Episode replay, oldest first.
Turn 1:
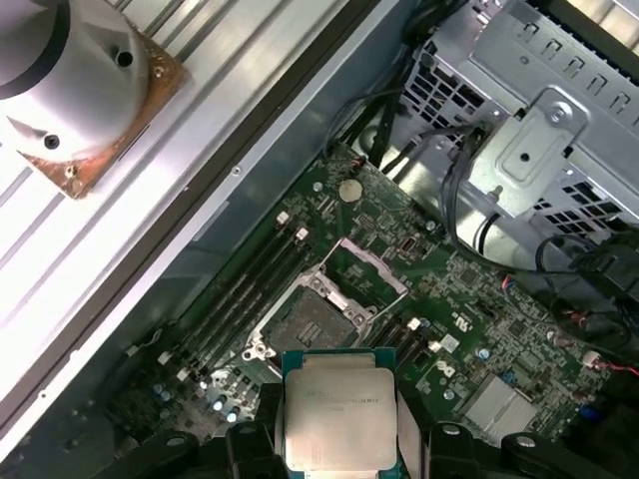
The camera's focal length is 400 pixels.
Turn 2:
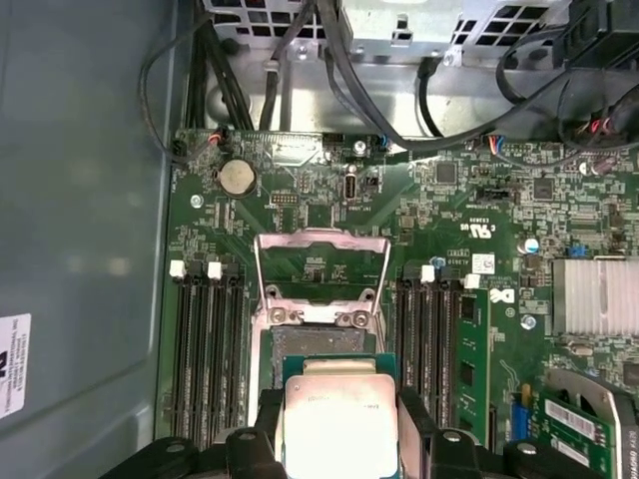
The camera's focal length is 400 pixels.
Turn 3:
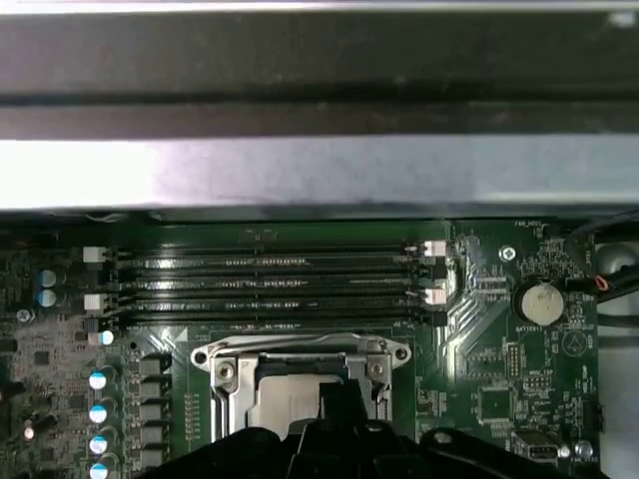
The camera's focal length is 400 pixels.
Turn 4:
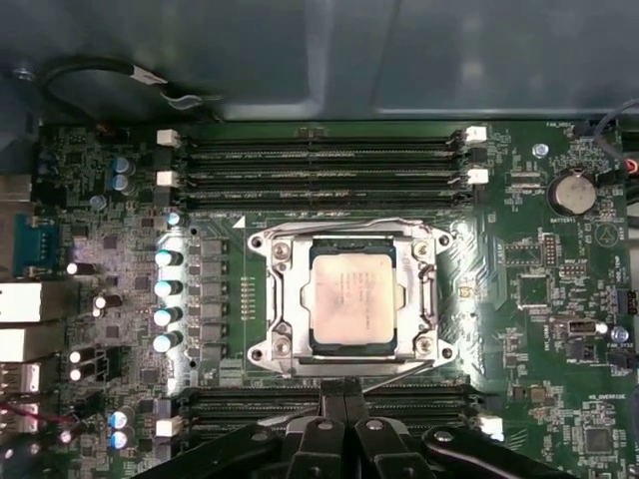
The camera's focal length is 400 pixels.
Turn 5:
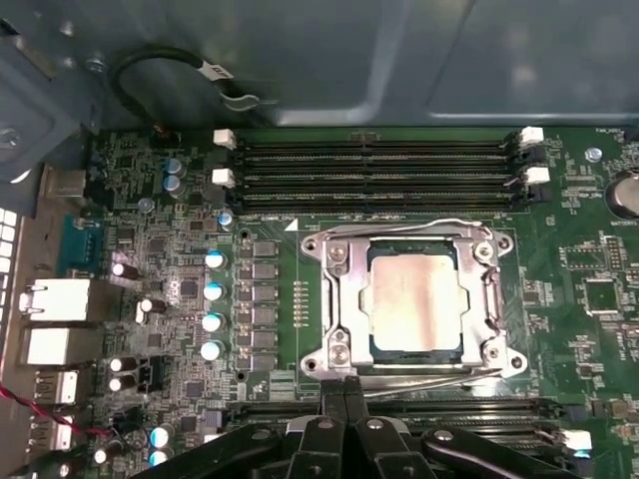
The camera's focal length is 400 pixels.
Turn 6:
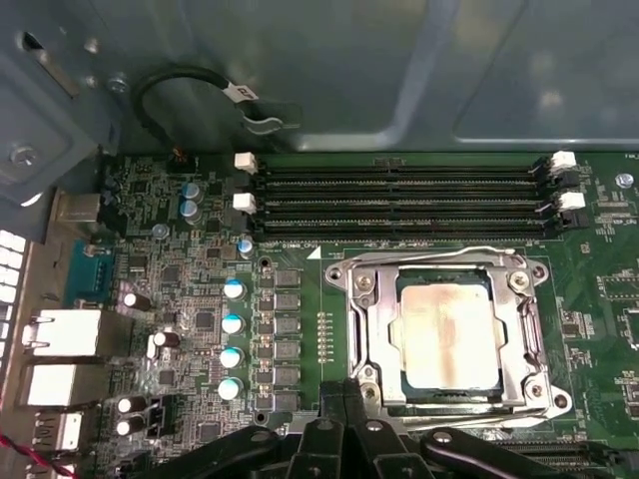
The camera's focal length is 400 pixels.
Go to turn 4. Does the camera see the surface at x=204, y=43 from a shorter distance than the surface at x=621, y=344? yes
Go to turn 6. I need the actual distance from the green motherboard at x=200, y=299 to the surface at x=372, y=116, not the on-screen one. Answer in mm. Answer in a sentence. The green motherboard at x=200, y=299 and the surface at x=372, y=116 sit about 114mm from each other.
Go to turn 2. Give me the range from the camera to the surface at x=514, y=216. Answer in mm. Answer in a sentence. The surface at x=514, y=216 is at a depth of 232mm.
